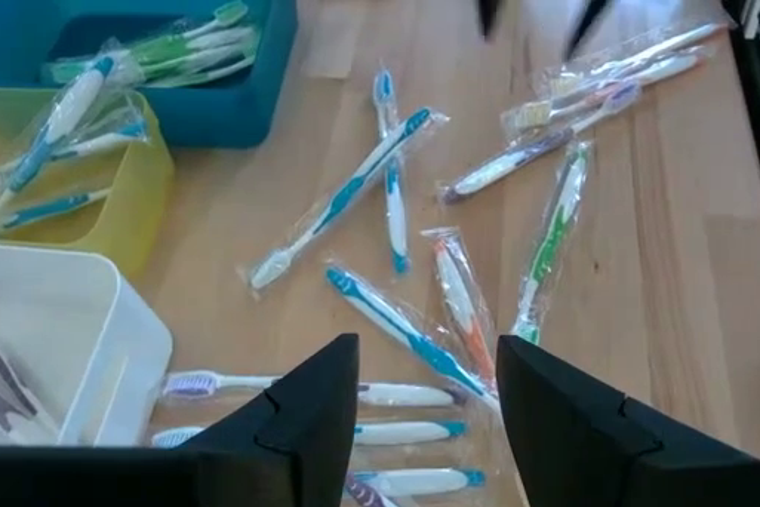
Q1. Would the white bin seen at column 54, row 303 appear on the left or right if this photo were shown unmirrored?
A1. left

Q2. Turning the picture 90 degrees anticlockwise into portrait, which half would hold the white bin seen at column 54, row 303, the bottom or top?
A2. bottom

